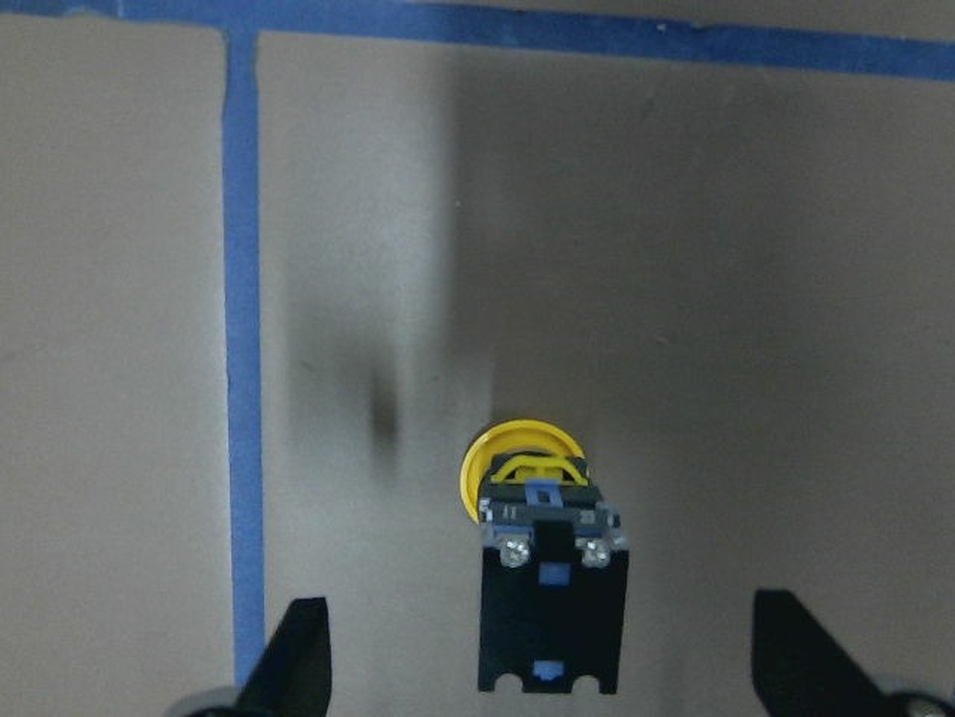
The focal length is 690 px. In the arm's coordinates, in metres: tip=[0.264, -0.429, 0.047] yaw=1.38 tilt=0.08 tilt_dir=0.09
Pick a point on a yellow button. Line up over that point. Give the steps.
Yellow button: at (524, 466)
Going straight down, the gripper lands at: (535, 609)
Gap right in the image ≈ 0.000 m
Gap up in the image ≈ 0.025 m
Image right, in the arm's axes = (cos(yaw), sin(yaw)) = (cos(1.38), sin(1.38)) = (0.190, 0.982)
Image up, in the arm's axes = (-sin(yaw), cos(yaw)) = (-0.982, 0.190)
Move = gap right * image right + gap up * image up = 0.000 * (0.190, 0.982) + 0.025 * (-0.982, 0.190) = (-0.025, 0.005) m
Goal = tip + move = (0.264, -0.429) + (-0.025, 0.005) = (0.239, -0.424) m
Distance to move = sqrt((-0.025)^2 + 0.005^2) = 0.025 m
Lined up before moving (within 0.02 m)? 0.025 >= 0.02, so no
